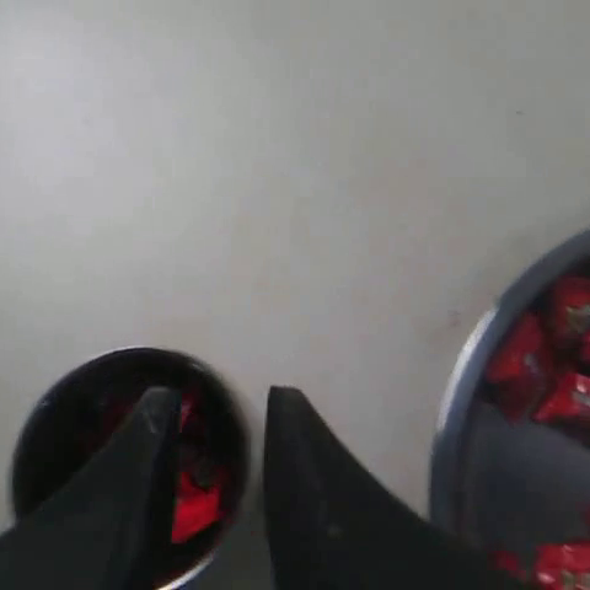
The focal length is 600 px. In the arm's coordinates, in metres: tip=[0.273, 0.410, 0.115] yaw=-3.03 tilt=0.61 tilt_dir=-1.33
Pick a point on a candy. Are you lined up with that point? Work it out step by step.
Candy: pixel (197, 507)
Going straight down, the gripper lands at: (239, 428)
Offset right in the image ≈ -0.013 m
Offset up in the image ≈ -0.023 m
Image right, in the arm's axes = (cos(yaw), sin(yaw)) = (cos(-3.03), sin(-3.03)) = (-0.994, -0.111)
Image up, in the arm's axes = (-sin(yaw), cos(yaw)) = (0.111, -0.994)
Move = offset right × image right + offset up × image up = -0.013 × (-0.994, -0.111) + (-0.023) × (0.111, -0.994) = (0.010, 0.024) m
New position = tip + move = (0.273, 0.410) + (0.010, 0.024) = (0.283, 0.434) m
Length of the move = √(0.010² + 0.024²) = 0.026 m
Lined up (within 0.02 m)? 0.026 ≥ 0.02, so no
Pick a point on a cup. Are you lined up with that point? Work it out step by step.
Cup: pixel (36, 430)
Going straight down, the gripper lands at: (239, 428)
Offset right in the image ≈ -0.057 m
Offset up in the image ≈ -0.002 m
Image right, in the arm's axes = (cos(yaw), sin(yaw)) = (cos(-3.03), sin(-3.03)) = (-0.994, -0.111)
Image up, in the arm's axes = (-sin(yaw), cos(yaw)) = (0.111, -0.994)
Move = offset right × image right + offset up × image up = -0.057 × (-0.994, -0.111) + (-0.002) × (0.111, -0.994) = (0.056, 0.008) m
New position = tip + move = (0.273, 0.410) + (0.056, 0.008) = (0.329, 0.418) m
Length of the move = √(0.056² + 0.008²) = 0.057 m
Lined up (within 0.02 m)? 0.057 ≥ 0.02, so no
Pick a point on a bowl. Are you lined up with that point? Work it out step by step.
Bowl: pixel (452, 407)
Going straight down, the gripper lands at: (239, 428)
Offset right in the image ≈ 0.071 m
Offset up in the image ≈ 0.008 m
Image right, in the arm's axes = (cos(yaw), sin(yaw)) = (cos(-3.03), sin(-3.03)) = (-0.994, -0.111)
Image up, in the arm's axes = (-sin(yaw), cos(yaw)) = (0.111, -0.994)
Move = offset right × image right + offset up × image up = 0.071 × (-0.994, -0.111) + 0.008 × (0.111, -0.994) = (-0.070, -0.016) m
New position = tip + move = (0.273, 0.410) + (-0.070, -0.016) = (0.203, 0.394) m
Length of the move = √((-0.070)² + (-0.016)²) = 0.072 m
Lined up (within 0.02 m)? 0.072 ≥ 0.02, so no
